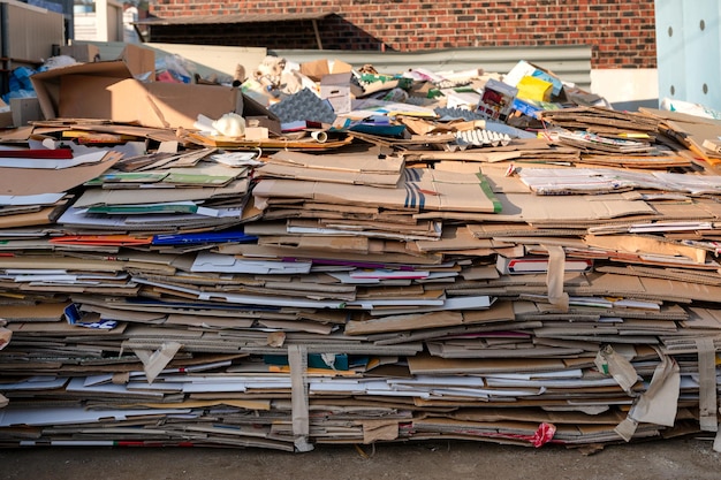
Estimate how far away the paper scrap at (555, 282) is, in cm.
358.8
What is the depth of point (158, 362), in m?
3.656
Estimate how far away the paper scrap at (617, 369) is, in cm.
363.1
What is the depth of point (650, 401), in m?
3.674
